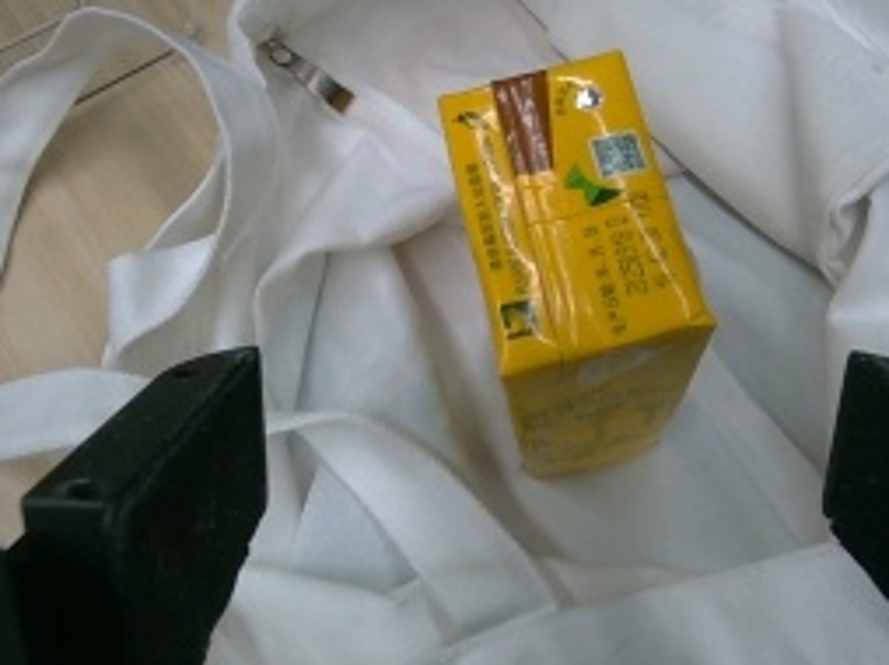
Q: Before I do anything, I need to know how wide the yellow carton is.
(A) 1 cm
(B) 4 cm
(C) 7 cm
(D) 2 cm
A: B
